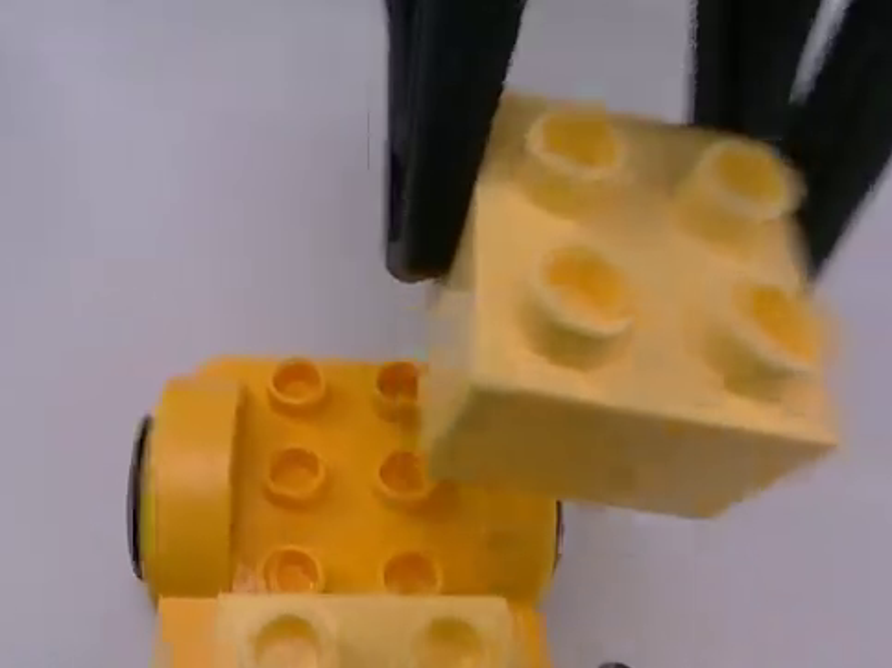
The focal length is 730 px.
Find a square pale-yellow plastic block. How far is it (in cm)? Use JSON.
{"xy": [628, 338], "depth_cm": 6.1}
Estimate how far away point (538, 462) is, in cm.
6.8
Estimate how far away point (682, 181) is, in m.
0.070
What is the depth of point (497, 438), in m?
0.065
